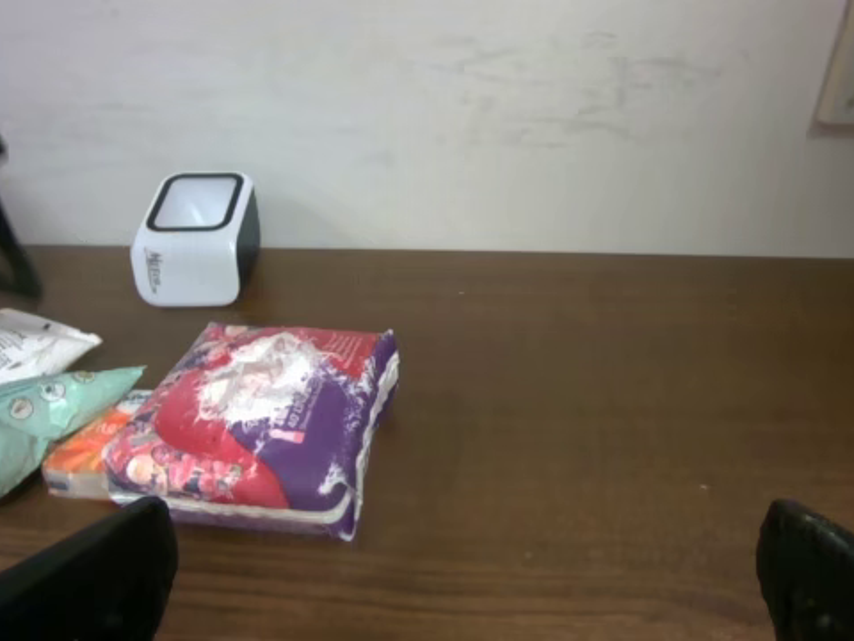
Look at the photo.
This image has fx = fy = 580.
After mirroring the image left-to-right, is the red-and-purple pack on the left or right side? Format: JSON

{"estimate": "right"}

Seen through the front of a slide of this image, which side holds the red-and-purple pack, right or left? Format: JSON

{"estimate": "left"}

